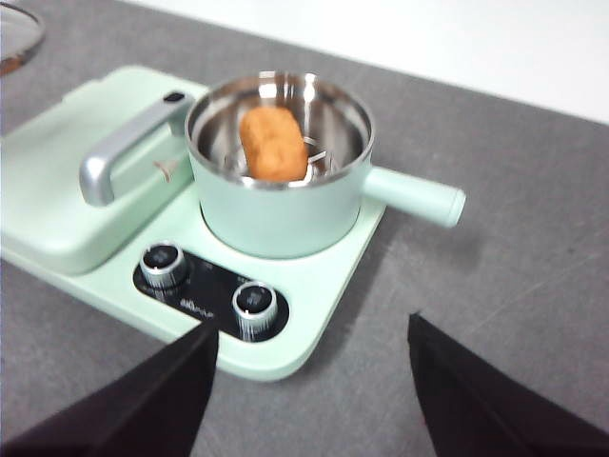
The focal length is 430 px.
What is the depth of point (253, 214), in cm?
33.9
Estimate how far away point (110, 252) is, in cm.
36.7
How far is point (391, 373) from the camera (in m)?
0.37
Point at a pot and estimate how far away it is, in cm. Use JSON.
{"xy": [269, 219], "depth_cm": 34.1}
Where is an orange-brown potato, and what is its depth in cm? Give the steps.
Pixel: (269, 132)
Edge pixels: (245, 152), (302, 137)
Size in pixels = √((302 − 245)² + (152 − 137)²) = 59 px
Actual size ≈ 5.1 cm
Depth = focal length × actual size / size in pixels = 430 × 5.1 / 59 = 37.2 cm
